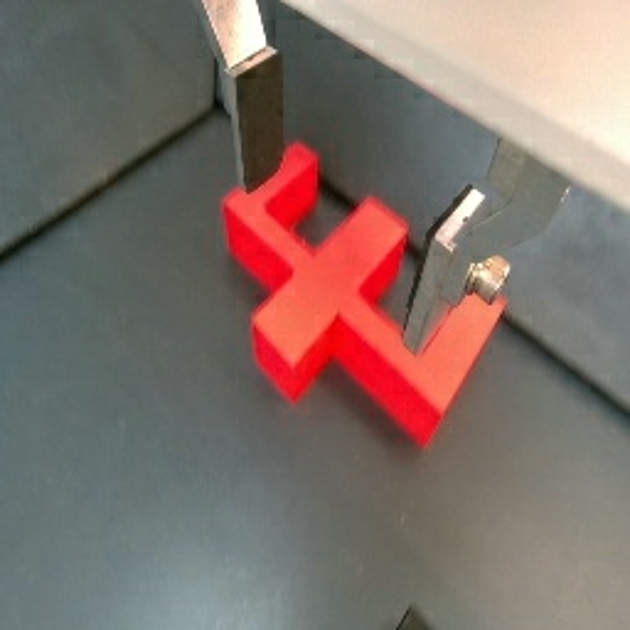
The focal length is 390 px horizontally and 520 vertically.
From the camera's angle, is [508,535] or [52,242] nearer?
[508,535]

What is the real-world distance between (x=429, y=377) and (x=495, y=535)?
2.51 inches

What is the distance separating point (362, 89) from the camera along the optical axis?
10.74 inches

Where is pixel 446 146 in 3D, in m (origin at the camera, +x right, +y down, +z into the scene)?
(0.090, -0.083, 0.248)

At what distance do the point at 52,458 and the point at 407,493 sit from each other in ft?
0.577

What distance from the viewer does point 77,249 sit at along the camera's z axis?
25.4cm

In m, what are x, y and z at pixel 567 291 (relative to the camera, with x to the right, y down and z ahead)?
(0.149, -0.011, 0.219)

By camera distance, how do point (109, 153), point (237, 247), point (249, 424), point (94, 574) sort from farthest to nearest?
point (109, 153)
point (237, 247)
point (249, 424)
point (94, 574)

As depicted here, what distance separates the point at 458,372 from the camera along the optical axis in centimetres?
18.7

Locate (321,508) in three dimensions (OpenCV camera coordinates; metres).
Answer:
(0.006, 0.068, 0.184)

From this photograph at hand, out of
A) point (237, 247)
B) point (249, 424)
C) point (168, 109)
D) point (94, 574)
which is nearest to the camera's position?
point (94, 574)

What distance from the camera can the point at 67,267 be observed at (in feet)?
0.811

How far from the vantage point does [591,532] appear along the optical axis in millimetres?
183

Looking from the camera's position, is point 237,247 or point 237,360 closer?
point 237,360

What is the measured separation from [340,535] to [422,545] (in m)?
0.038

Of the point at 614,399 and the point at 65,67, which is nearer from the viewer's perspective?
the point at 614,399

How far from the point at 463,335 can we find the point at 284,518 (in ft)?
0.369

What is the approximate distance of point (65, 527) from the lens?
17.5 centimetres

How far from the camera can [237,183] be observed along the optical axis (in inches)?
11.51

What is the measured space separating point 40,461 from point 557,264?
0.948 feet

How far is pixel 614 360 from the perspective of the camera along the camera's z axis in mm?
210

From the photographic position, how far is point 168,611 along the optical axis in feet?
0.530

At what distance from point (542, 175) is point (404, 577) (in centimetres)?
14.1
